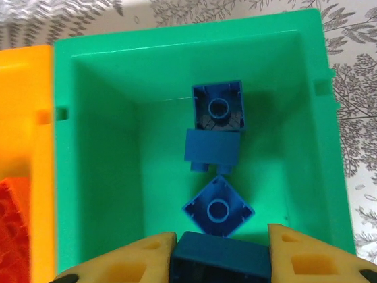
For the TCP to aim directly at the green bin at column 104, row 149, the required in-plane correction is 0.058 meters to the left and 0.010 meters up.
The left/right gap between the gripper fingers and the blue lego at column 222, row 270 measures 0.001 meters to the right.
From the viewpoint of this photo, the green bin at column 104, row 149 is 0.136 meters away.
